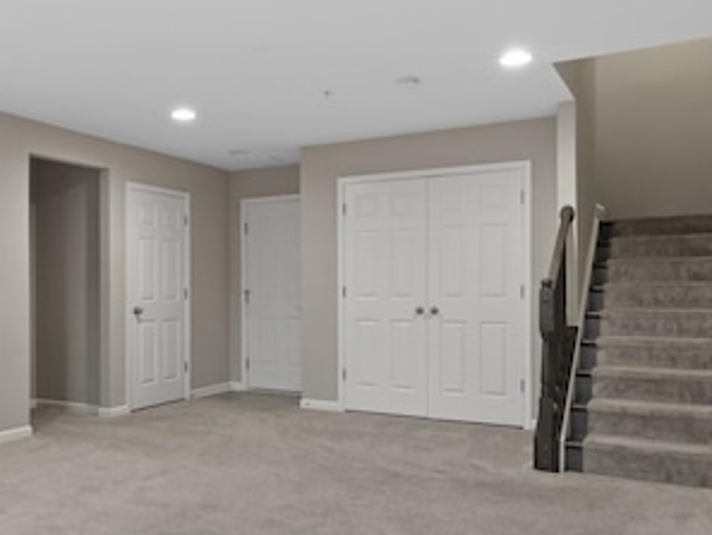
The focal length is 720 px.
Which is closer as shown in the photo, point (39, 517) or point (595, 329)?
point (39, 517)

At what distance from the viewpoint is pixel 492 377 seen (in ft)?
19.2

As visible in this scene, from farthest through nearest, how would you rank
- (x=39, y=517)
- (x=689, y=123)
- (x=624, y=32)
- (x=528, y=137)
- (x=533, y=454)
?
(x=689, y=123) → (x=528, y=137) → (x=533, y=454) → (x=624, y=32) → (x=39, y=517)

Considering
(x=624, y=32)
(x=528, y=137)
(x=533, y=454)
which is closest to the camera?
(x=624, y=32)

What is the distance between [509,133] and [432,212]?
845mm

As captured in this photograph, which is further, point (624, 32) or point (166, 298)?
point (166, 298)

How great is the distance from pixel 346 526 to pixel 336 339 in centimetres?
320

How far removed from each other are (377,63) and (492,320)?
8.03ft

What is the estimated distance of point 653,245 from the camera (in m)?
6.10

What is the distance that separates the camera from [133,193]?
624 cm

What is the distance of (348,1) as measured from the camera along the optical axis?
11.0 feet

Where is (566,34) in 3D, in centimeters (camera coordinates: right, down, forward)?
(106, -120, 397)

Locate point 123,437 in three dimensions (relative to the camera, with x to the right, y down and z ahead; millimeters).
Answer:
(-1725, 1256, 5069)

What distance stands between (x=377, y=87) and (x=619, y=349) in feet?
7.64

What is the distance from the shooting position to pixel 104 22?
134 inches

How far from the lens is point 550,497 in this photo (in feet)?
12.7

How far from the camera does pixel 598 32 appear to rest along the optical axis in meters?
3.95

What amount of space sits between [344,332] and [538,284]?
1.68 meters

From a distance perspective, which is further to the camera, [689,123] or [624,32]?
[689,123]

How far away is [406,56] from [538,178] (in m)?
2.01

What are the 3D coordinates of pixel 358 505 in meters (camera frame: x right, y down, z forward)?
(-0.01, 1.20, 3.63)

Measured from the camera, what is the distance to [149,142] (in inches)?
242

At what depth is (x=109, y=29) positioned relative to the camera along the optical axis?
3488 mm
